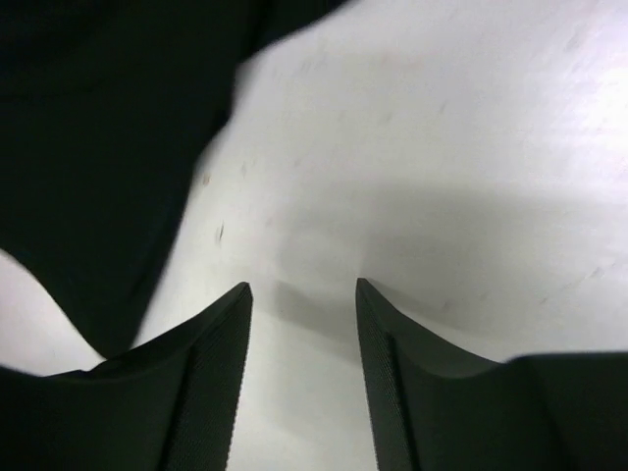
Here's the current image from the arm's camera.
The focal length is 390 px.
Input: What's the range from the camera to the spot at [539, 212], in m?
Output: ~0.118 m
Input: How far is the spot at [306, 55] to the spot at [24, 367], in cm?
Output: ~35.8 cm
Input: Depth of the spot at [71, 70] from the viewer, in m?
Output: ~0.223 m
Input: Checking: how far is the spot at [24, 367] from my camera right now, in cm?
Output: ~33.1 cm
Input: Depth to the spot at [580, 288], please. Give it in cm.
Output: ~11.5 cm
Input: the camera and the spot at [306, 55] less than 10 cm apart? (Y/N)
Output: N
